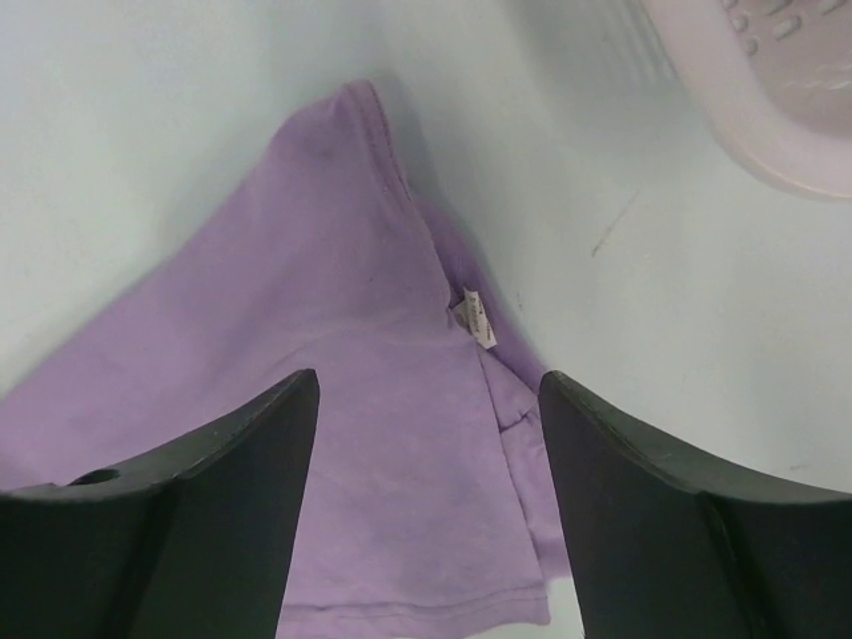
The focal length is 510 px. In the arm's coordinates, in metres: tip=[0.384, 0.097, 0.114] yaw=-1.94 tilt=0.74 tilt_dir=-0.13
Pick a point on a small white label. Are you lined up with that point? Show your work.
Small white label: at (471, 316)
Spot straight below the gripper: (468, 322)
Gap right in the picture ~ 0.002 m
Gap up in the picture ~ 0.004 m
Picture right, in the arm's axes = (cos(yaw), sin(yaw)) = (cos(-1.94), sin(-1.94)) = (-0.361, -0.933)
Picture up, in the arm's axes = (-sin(yaw), cos(yaw)) = (0.933, -0.361)
Move = gap right * picture right + gap up * picture up = 0.002 * (-0.361, -0.933) + 0.004 * (0.933, -0.361) = (0.003, -0.003) m
Target = tip + move = (0.384, 0.097) + (0.003, -0.003) = (0.387, 0.094) m
Length of the move = sqrt(0.003**2 + (-0.003)**2) = 0.004 m
Lined up (within 0.02 m)? 0.004 < 0.02, so yes
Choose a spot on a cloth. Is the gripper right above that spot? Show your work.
Cloth: at (314, 272)
Spot straight below the gripper: (468, 322)
Gap right in the picture ~ -0.079 m
Gap up in the picture ~ 0.023 m
Picture right, in the arm's axes = (cos(yaw), sin(yaw)) = (cos(-1.94), sin(-1.94)) = (-0.361, -0.933)
Picture up, in the arm's axes = (-sin(yaw), cos(yaw)) = (0.933, -0.361)
Move = gap right * picture right + gap up * picture up = -0.079 * (-0.361, -0.933) + 0.023 * (0.933, -0.361) = (0.050, 0.065) m
Target = tip + move = (0.384, 0.097) + (0.050, 0.065) = (0.434, 0.162) m
Length of the move = sqrt(0.050**2 + 0.065**2) = 0.082 m
Lined up (within 0.02 m)? 0.082 >= 0.02, so no
